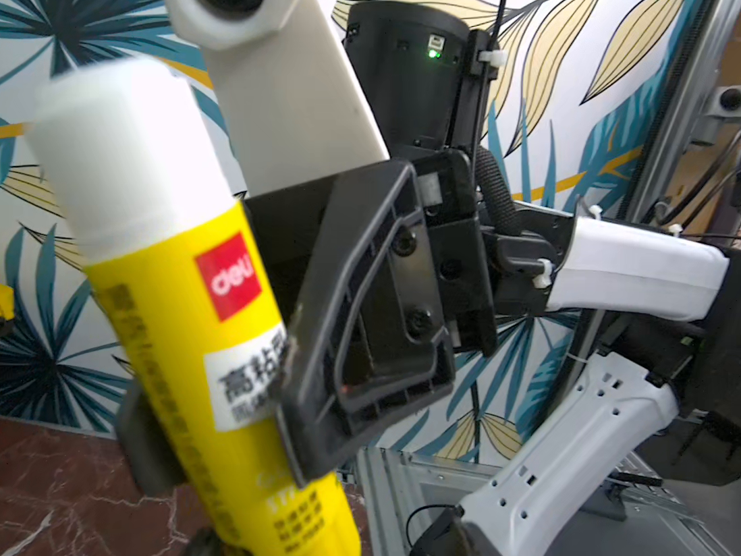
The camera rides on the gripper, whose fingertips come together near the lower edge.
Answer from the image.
Relative to my gripper, is the glue stick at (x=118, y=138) on the left or the right? Tell me briefly.
Answer: My answer: left.
Relative to my gripper, is the red logo block on the left or the right? Tell me briefly.
Answer: My answer: left.
What is the up/down distance the TCP must travel in the tool frame to align with the glue stick? Measure in inches. Tell me briefly.
Answer: About 3.1 inches up.
